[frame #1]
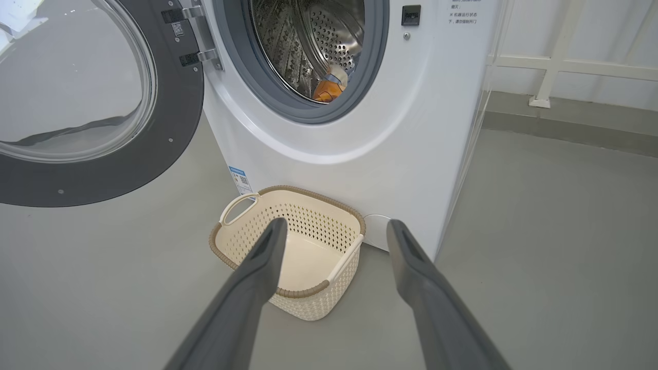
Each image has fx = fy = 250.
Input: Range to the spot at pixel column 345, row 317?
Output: 45.3 cm
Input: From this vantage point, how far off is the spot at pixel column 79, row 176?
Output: 40.8 cm
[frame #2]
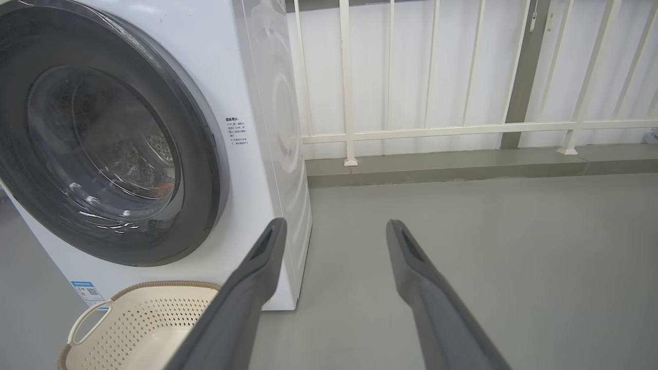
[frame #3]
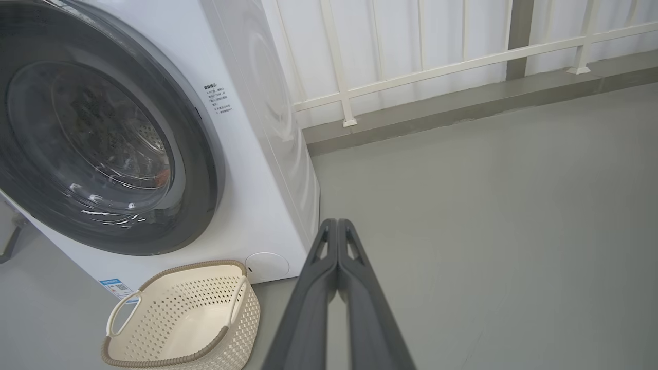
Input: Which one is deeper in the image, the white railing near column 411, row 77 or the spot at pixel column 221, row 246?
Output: the white railing near column 411, row 77
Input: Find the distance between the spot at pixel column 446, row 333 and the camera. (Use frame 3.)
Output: 44.2 cm
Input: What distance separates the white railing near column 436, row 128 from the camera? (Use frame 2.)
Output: 118.2 cm
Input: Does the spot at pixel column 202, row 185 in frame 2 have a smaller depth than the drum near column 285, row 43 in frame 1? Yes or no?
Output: yes
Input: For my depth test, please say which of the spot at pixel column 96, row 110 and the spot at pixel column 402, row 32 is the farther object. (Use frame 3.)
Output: the spot at pixel column 402, row 32
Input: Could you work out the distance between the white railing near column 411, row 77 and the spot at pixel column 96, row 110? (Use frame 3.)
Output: 110.0 cm
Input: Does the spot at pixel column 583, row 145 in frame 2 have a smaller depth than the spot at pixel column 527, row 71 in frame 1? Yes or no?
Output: no
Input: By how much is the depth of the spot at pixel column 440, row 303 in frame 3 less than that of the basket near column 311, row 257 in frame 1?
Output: 9.5 cm
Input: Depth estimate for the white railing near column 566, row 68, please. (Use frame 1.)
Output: 78.1 cm
